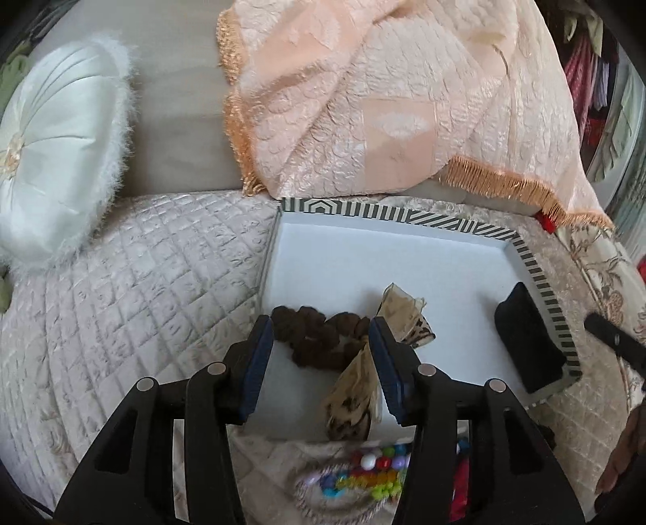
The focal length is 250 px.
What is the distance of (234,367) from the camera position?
79mm

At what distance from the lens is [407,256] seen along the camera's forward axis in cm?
26.6

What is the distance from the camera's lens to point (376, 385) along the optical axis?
0.139 meters

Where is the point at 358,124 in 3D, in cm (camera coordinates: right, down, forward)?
(4.9, -18.0, 28.3)

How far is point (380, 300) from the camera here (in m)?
0.224

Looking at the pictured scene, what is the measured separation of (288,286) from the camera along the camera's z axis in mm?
226

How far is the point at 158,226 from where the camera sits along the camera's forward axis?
278mm

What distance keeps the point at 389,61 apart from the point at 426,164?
0.509 feet

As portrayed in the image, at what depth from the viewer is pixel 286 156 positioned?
0.278m

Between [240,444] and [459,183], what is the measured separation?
0.424 meters

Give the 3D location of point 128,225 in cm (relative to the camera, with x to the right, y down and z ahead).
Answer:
(-27.3, -5.6, 27.4)

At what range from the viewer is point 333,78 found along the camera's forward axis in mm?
235

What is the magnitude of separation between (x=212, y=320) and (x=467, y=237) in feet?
1.031

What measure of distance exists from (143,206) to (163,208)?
0.046 meters

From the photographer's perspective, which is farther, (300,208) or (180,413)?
(300,208)

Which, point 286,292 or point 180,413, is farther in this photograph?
point 286,292

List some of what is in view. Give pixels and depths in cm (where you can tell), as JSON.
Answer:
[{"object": "peach fringed cloth", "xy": [363, 101], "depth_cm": 26.9}, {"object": "leopard-print bow", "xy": [404, 317], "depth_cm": 18.3}, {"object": "brown scrunchie", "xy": [307, 335], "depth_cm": 17.0}, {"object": "white round cushion", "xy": [53, 150]}]
